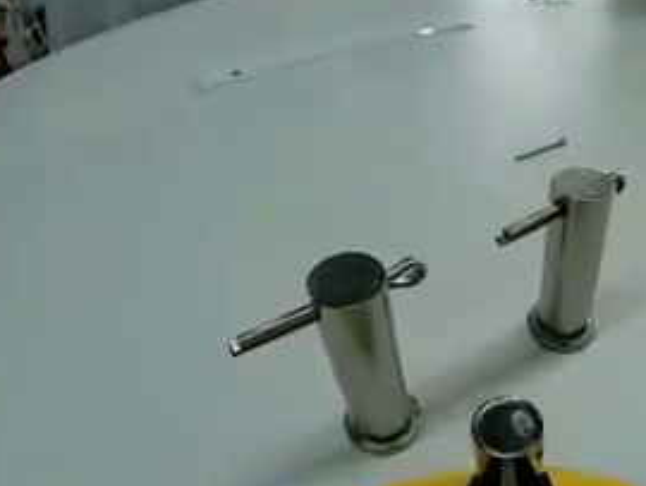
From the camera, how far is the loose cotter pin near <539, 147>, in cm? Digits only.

27.6

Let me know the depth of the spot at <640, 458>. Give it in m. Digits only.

0.123

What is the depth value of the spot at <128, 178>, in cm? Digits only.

33.5

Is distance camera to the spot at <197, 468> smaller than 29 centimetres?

Yes.

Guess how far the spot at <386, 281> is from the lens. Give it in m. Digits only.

0.118

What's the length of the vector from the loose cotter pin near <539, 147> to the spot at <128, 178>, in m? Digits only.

0.272

